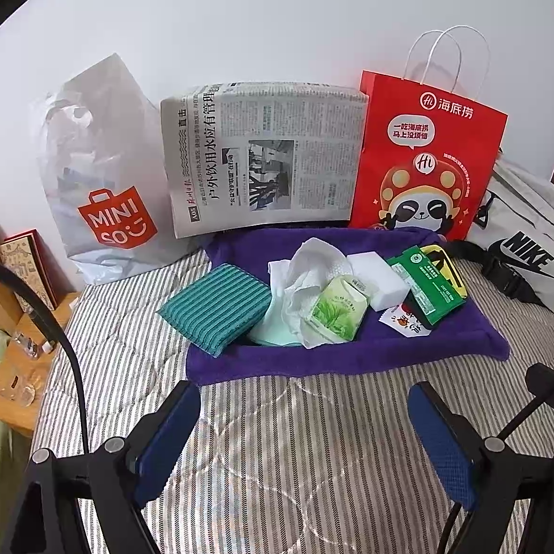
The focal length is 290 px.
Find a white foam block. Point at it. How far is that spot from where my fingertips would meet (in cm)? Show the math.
Where the fingertips would meet: at (303, 381), depth ~ 13.1 cm
White foam block: at (382, 280), depth ~ 35.0 cm
Ahead = object depth - fingertip depth = 35.0 - 13.1 = 21.9 cm
Right of the fingertips ~ 9.7 cm
Down from the fingertips ~ -6.6 cm
Distance = sqrt(ahead**2 + right**2 + down**2) = sqrt(21.9**2 + 9.7**2 + (-6.6)**2) = 24.8 cm
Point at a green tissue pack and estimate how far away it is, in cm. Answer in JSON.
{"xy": [340, 311], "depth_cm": 32.4}
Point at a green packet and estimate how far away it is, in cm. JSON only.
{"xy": [427, 280], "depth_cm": 36.6}
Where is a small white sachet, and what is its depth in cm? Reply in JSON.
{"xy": [404, 320], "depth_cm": 35.0}
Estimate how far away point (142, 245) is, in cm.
34.6
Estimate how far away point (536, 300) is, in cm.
40.7
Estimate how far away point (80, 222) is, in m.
0.282
